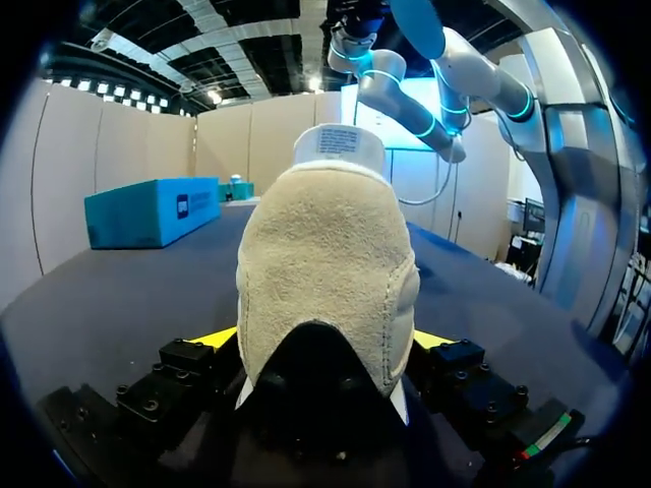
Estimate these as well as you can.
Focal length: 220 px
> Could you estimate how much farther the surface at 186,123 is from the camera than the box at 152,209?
around 175 cm
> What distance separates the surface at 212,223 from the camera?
around 58 cm
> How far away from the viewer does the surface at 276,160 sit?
around 218 cm
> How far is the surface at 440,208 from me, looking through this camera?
around 212 cm
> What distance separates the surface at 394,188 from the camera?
around 209 cm
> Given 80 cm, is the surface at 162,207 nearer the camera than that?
yes
